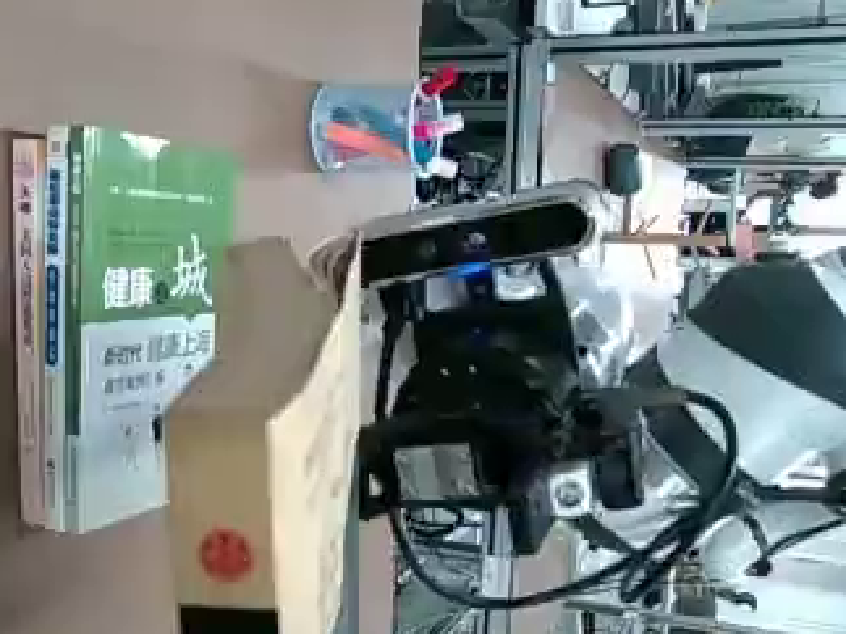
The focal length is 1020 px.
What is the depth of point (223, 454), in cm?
9.7
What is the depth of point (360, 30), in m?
1.010
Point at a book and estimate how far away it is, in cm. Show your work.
Pixel: (127, 244)
Edge pixels: (125, 132), (125, 517)
Size in pixels = 517 - 132 = 385 px
Real size ≈ 23.7 cm
Distance = focal length · real size / size in pixels = 1020 · 23.7 / 385 = 62.8 cm
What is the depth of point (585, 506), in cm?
40.0
